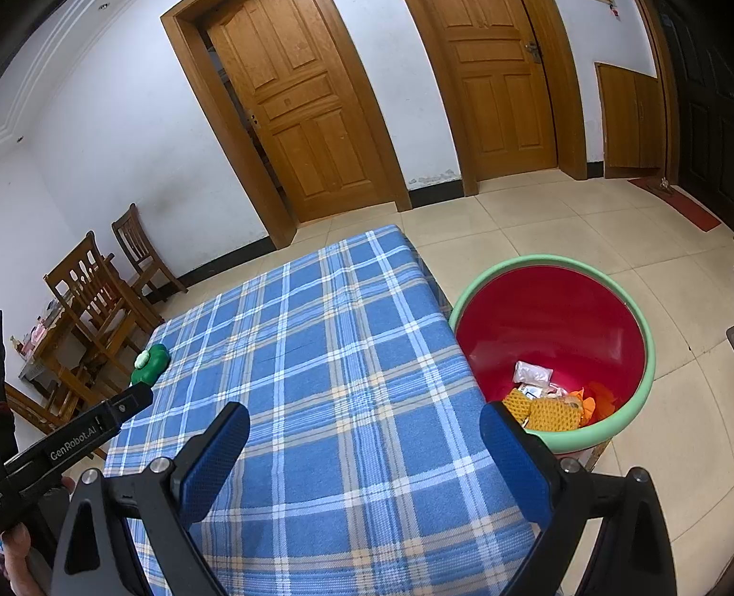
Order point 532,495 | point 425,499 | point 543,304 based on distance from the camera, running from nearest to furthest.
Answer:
point 532,495 → point 425,499 → point 543,304

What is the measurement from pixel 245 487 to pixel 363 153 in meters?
1.947

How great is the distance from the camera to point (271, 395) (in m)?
0.289

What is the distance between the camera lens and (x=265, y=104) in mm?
1613

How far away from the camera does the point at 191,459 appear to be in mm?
66

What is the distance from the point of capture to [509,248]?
122.4cm

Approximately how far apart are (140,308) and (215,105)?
132.9 centimetres

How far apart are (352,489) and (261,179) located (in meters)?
2.016

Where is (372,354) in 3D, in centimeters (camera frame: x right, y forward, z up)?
(0.5, 28.5, -5.6)

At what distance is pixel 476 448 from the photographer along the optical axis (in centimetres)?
18.0

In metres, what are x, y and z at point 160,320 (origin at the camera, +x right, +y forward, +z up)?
(-1.531, 1.779, -0.132)

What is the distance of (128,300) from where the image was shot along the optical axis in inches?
50.32

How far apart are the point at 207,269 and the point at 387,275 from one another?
2.214m

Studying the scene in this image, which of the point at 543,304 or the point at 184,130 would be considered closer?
the point at 543,304

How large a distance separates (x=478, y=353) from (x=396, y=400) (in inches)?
8.02

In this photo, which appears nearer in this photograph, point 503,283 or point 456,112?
point 503,283

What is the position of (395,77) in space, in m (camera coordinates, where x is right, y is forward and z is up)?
(0.159, 1.274, 1.231)

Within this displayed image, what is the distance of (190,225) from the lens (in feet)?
6.143

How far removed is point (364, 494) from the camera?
0.181 meters

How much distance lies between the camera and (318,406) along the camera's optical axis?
0.847 feet

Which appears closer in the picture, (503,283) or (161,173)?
(503,283)

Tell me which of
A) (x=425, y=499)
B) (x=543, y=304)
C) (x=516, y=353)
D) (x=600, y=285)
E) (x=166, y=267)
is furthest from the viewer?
(x=166, y=267)

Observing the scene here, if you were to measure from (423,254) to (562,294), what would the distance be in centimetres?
107.9
